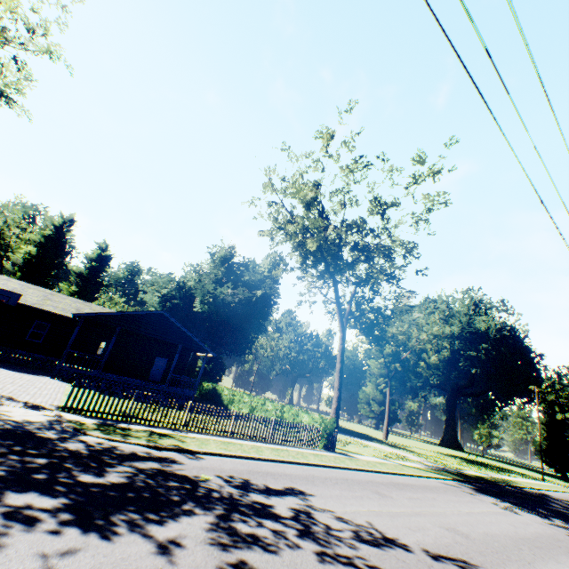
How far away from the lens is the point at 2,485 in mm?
5023

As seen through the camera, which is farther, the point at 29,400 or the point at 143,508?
the point at 29,400

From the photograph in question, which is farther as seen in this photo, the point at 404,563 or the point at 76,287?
the point at 76,287

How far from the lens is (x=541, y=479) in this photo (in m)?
37.5

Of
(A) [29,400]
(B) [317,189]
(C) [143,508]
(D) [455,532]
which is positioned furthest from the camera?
(B) [317,189]

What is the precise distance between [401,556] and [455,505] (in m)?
8.28

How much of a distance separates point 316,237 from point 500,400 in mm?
77405

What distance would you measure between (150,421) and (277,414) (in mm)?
11205

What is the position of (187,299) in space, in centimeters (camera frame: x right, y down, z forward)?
(-1445, 218, 4222)

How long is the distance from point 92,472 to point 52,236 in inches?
2333

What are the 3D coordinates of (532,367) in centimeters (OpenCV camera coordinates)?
(5170, 1729, 5919)

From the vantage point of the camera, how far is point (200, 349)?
2547 centimetres

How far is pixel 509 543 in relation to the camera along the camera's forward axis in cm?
876

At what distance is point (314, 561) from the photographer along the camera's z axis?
5090 mm

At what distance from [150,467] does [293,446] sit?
10.1 metres

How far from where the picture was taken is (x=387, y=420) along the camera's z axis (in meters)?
42.7

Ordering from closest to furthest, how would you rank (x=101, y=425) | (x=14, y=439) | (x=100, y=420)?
(x=14, y=439) → (x=101, y=425) → (x=100, y=420)

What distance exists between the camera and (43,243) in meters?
50.7

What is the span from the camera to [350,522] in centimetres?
732

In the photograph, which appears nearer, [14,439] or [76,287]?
[14,439]

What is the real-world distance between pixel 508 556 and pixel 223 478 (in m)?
8.01

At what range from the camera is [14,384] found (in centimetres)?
1433

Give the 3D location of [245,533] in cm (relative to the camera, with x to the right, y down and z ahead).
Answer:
(-74, 480, 548)
